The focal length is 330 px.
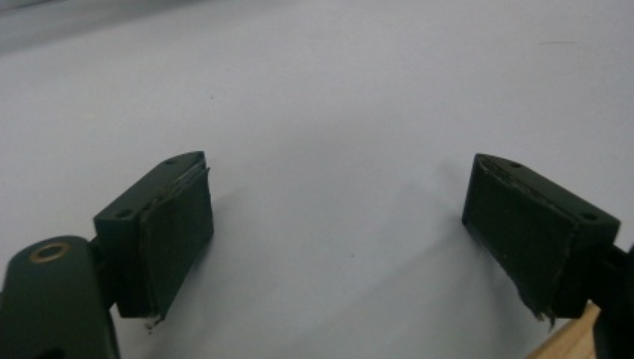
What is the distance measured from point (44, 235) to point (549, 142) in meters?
0.179

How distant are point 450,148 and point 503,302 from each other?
2.19 inches

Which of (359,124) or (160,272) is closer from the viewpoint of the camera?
(160,272)

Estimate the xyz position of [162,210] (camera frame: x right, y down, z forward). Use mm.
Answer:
(-31, 6, 65)

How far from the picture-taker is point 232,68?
0.476ft

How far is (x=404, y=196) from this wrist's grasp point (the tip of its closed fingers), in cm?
2.7

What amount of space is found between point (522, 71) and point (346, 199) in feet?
0.357

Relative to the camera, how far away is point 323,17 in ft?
0.554

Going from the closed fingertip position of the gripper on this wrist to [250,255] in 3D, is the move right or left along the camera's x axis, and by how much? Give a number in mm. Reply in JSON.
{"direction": "left", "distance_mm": 25}

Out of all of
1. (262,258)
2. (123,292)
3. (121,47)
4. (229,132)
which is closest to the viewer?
(123,292)

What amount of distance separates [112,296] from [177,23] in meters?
0.149

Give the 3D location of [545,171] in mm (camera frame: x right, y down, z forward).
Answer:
(82, -3, 116)

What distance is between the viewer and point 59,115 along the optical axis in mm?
128

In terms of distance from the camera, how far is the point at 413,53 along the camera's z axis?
153 millimetres

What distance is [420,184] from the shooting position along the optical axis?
0.112 meters

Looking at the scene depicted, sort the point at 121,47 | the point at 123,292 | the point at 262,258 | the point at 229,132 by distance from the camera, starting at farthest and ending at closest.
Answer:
the point at 121,47
the point at 229,132
the point at 262,258
the point at 123,292

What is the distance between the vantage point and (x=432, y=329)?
0.286ft

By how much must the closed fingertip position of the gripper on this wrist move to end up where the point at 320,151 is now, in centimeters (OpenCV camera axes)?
(-0.3, -0.6, 1.2)

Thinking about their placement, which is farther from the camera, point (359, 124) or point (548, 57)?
point (548, 57)

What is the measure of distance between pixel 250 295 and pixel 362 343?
0.033 meters

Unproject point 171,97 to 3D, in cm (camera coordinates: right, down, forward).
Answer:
(-6.1, -3.4, 13.4)

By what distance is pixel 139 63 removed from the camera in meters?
0.146

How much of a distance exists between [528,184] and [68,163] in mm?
142

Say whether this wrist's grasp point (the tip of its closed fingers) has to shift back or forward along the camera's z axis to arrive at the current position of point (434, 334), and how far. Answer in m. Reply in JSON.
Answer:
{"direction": "back", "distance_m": 0.021}

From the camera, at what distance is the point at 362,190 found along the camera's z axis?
111 millimetres

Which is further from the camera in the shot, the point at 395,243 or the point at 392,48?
the point at 392,48

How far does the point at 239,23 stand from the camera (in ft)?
0.540
